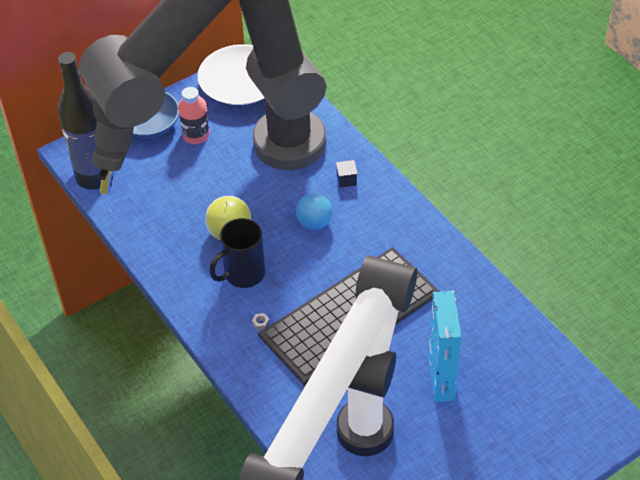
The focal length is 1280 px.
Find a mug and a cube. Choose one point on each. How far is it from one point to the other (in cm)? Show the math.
Mug: at (240, 254), depth: about 219.9 cm
Cube: at (346, 174), depth: about 239.2 cm
Difference across the image: about 23.7 cm
Depth difference = 239.2 - 219.9 = 19.3 cm
Straight-line distance = sqrt(difference across the image^2 + depth difference^2) = sqrt(23.7^2 + 19.3^2) = 30.6 cm
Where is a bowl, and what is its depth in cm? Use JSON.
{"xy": [229, 76], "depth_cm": 261.2}
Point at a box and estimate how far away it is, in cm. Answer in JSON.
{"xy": [444, 346], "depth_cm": 198.8}
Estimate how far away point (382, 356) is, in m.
1.906
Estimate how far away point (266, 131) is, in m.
2.467
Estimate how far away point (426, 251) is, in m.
2.314
